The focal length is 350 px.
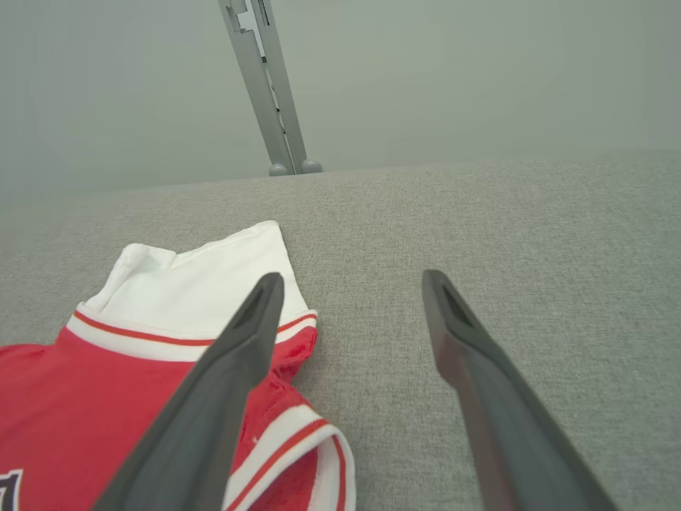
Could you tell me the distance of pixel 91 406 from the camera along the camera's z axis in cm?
18.3

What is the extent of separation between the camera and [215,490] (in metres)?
0.061

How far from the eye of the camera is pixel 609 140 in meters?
0.582

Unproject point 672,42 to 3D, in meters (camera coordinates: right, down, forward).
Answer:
(0.482, -0.309, 0.479)

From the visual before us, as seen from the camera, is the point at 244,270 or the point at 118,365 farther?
the point at 244,270

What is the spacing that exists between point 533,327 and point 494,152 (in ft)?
1.723

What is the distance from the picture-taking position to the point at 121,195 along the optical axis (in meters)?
0.412

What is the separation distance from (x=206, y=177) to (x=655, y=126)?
0.821 metres

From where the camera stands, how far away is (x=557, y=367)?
16.6 cm

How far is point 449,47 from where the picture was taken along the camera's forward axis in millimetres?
527

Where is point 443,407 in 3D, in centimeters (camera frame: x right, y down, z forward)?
(4.8, 7.0, 16.0)

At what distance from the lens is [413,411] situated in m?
0.161

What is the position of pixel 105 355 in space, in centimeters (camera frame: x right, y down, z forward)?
(-13.6, 5.8, 20.0)

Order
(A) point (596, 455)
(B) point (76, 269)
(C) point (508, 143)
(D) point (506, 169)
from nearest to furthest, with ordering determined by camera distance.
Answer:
1. (A) point (596, 455)
2. (B) point (76, 269)
3. (D) point (506, 169)
4. (C) point (508, 143)

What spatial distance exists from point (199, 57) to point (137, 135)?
0.723 feet

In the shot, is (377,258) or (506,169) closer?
(377,258)

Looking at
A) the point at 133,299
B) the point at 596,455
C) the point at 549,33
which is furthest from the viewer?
the point at 549,33

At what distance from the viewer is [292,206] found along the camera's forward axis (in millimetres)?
318

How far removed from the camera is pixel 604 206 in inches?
9.99

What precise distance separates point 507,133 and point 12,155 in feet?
3.374

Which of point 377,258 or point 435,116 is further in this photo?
point 435,116

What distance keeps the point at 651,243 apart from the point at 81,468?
0.343m

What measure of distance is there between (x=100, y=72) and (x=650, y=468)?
2.729 ft
